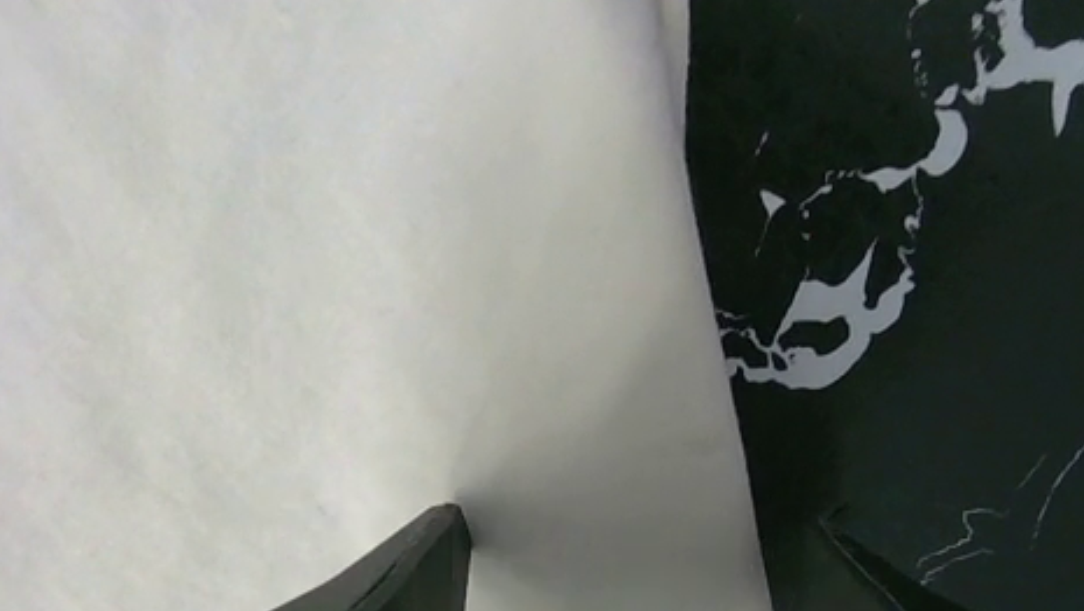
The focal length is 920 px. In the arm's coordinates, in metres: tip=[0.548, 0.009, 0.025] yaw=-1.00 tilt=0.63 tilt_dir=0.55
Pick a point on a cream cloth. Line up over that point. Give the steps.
Cream cloth: at (287, 227)
Spot straight below the gripper: (620, 518)
Gap right in the image ≈ -0.054 m
Gap up in the image ≈ 0.050 m
Image right, in the arm's axes = (cos(yaw), sin(yaw)) = (cos(-1.00), sin(-1.00)) = (0.540, -0.841)
Image up, in the arm's axes = (-sin(yaw), cos(yaw)) = (0.841, 0.540)
Move = gap right · image right + gap up · image up = -0.054 · (0.540, -0.841) + 0.050 · (0.841, 0.540) = (0.013, 0.072) m
New position = tip + move = (0.548, 0.009) + (0.013, 0.072) = (0.561, 0.081) m
Distance to move = √(0.013² + 0.072²) = 0.073 m
Lined up before moving (within 0.02 m)? 0.073 ≥ 0.02, so no
